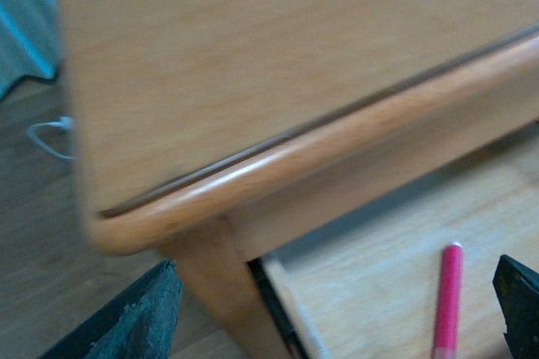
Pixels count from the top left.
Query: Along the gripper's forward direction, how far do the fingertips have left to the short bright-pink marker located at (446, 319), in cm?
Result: 13.1 centimetres
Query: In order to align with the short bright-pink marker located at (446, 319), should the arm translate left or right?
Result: Right
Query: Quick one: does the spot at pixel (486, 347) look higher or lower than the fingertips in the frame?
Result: Lower
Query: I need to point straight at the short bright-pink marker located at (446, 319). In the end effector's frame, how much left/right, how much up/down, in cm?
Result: Right by 10.8 centimetres and down by 16.1 centimetres
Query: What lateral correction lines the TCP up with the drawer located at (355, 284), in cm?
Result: Right by 4.2 centimetres
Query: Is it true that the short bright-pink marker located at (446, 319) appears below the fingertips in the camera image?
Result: Yes
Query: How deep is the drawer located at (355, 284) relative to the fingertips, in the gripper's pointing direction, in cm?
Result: 17.0 centimetres
